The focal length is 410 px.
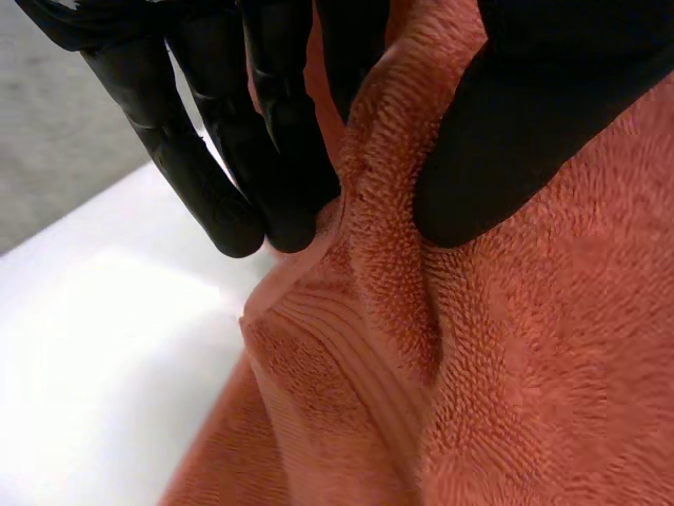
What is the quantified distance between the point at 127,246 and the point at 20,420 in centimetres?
19.5

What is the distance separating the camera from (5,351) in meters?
0.325

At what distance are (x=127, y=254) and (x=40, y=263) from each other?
0.121m

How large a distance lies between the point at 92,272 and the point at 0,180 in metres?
0.210

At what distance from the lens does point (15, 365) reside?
0.307m

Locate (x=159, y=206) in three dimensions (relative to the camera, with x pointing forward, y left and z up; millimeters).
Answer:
(479, 207, 59)

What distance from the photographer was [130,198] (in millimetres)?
521

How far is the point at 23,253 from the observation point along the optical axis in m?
0.478

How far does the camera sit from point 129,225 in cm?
46.1

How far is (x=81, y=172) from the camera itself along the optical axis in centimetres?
55.1

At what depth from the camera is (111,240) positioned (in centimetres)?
44.0

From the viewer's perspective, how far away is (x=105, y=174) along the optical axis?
1.892ft

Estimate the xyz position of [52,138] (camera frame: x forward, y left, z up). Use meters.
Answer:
(0.518, 0.361, 0.149)

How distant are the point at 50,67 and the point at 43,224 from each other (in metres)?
0.193

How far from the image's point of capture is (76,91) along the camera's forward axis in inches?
20.91

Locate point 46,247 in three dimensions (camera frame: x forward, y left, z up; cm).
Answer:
(47.4, 33.7, 1.1)
